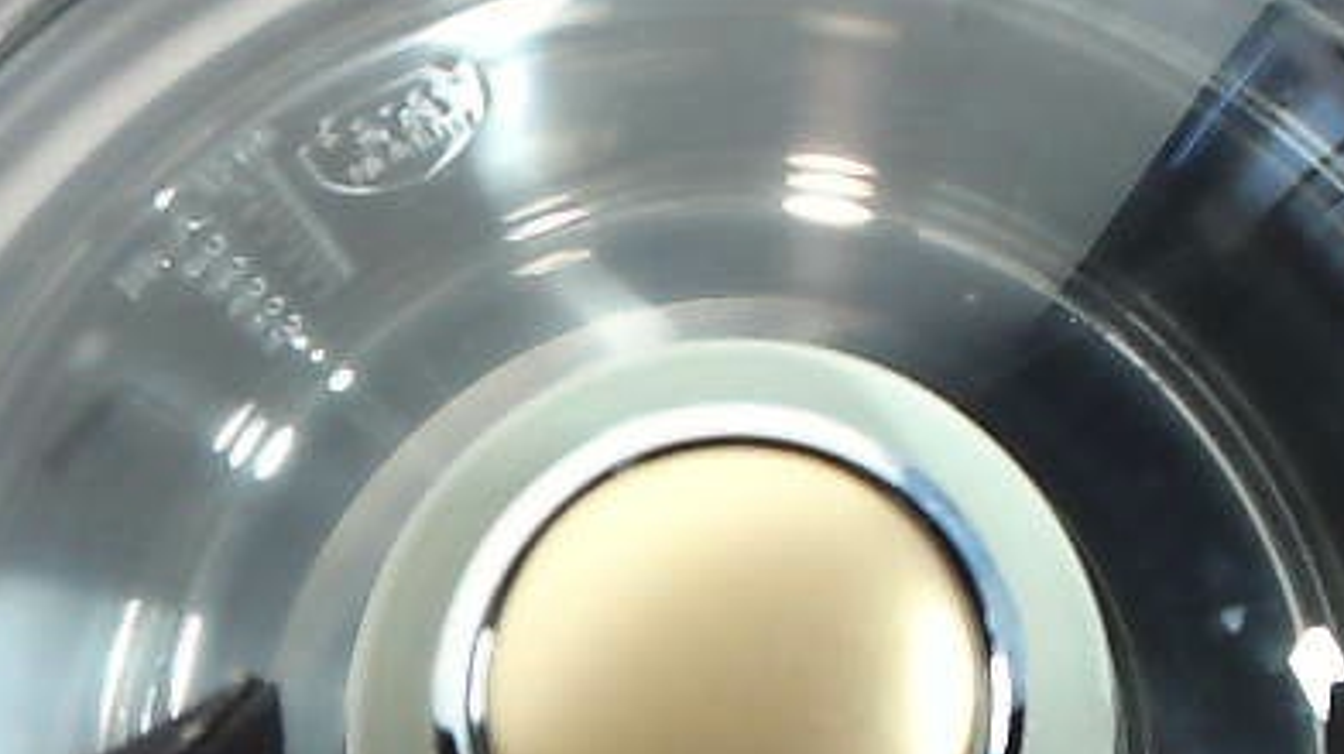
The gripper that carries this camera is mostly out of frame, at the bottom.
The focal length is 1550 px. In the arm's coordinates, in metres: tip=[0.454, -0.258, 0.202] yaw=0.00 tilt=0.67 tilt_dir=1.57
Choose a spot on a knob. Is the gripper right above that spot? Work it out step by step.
Knob: at (732, 694)
Going straight down, the gripper lands at: (806, 721)
Offset right in the picture ~ -0.006 m
Offset up in the picture ~ 0.001 m
Picture right, in the arm's axes = (cos(yaw), sin(yaw)) = (cos(0.00), sin(0.00)) = (1.000, 0.000)
Picture up, in the arm's axes = (-sin(yaw), cos(yaw)) = (0.000, 1.000)
Move = offset right * picture right + offset up * picture up = -0.006 * (1.000, 0.000) + 0.001 * (0.000, 1.000) = (-0.006, 0.001) m
Goal = tip + move = (0.454, -0.258) + (-0.006, 0.001) = (0.448, -0.257) m
Distance to move = sqrt((-0.006)**2 + 0.001**2) = 0.006 m
Lined up (within 0.02 m)? 0.006 < 0.02, so yes
